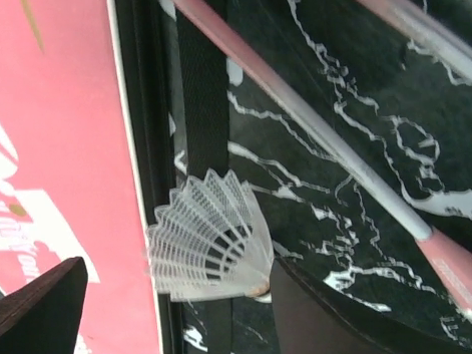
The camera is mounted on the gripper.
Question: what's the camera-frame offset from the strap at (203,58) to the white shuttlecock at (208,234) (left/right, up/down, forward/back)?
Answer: 0.5 centimetres right / 7.1 centimetres down / 4.4 centimetres forward

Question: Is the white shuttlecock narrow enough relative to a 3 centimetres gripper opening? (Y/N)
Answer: N

